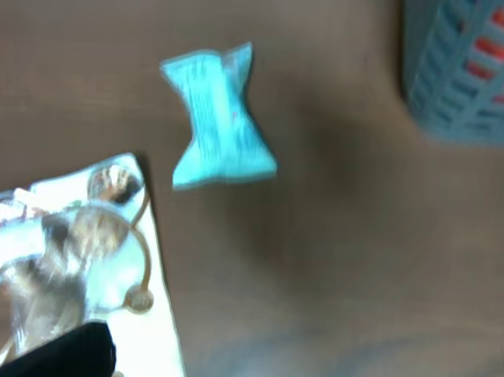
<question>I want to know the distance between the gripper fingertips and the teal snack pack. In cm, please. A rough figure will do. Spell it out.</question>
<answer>twenty-four centimetres</answer>
